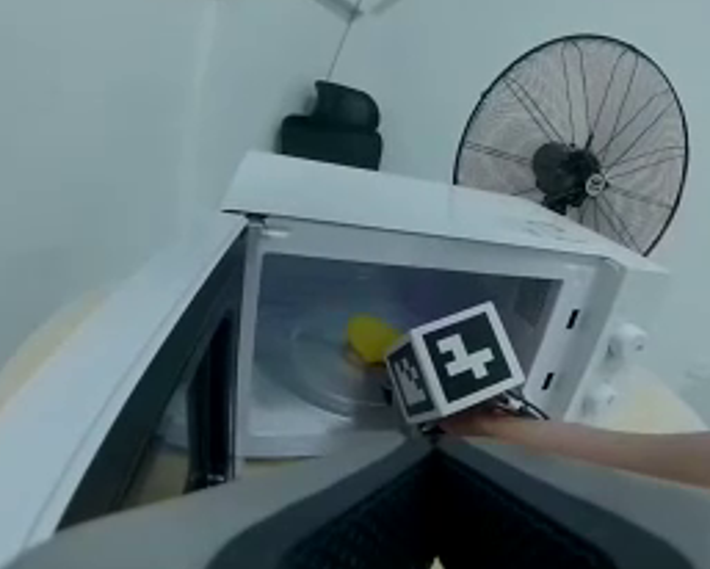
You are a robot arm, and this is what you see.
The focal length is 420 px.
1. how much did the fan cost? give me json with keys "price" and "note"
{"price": null, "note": "can't tell the price from a photo"}
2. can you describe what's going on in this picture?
a white microwave sits with its door swung open, and a yellow object is inside near the glass turntable. someone's arm reaches in from the right, next to a cube with black and white marker patterns. behind it there's a big black fan, a black chair-like thing and a pale wall.
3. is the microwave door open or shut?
the microwave door is open.
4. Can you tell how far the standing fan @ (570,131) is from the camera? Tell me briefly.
Roughly 103.1 cm from the viewpoint.
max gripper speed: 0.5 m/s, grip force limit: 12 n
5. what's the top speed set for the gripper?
0.5 m/s
